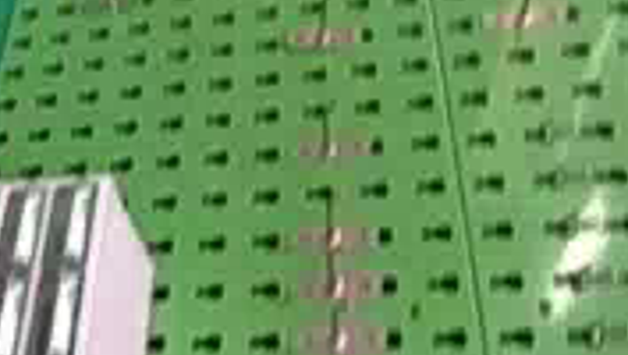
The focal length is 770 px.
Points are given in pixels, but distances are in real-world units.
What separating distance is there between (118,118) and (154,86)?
54 mm

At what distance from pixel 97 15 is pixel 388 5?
33.7cm

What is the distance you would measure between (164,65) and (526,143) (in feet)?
1.240

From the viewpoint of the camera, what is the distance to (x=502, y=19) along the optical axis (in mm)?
850

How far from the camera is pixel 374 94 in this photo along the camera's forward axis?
2.639 ft

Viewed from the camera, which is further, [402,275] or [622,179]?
[622,179]

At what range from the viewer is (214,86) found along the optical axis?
2.739 ft

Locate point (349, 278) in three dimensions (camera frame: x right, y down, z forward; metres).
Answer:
(0.028, 0.088, 0.685)

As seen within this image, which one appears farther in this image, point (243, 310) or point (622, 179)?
point (622, 179)

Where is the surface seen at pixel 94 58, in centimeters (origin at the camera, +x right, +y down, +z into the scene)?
(-25.4, -13.9, 86.6)

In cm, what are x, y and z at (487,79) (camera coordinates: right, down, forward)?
(16.2, -9.4, 80.3)

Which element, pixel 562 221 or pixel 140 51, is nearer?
pixel 562 221

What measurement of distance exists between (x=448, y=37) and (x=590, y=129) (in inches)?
6.62

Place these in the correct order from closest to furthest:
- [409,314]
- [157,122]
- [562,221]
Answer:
[409,314], [562,221], [157,122]

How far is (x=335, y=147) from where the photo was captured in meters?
0.768

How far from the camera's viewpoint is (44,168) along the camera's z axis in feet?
2.585

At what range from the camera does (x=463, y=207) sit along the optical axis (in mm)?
721

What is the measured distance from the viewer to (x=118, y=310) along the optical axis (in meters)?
0.584

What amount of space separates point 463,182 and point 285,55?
0.782 feet

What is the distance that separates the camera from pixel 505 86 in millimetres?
798

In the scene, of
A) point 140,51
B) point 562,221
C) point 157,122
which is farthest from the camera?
point 140,51

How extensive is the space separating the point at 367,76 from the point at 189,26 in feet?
0.722

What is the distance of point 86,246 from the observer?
0.534m
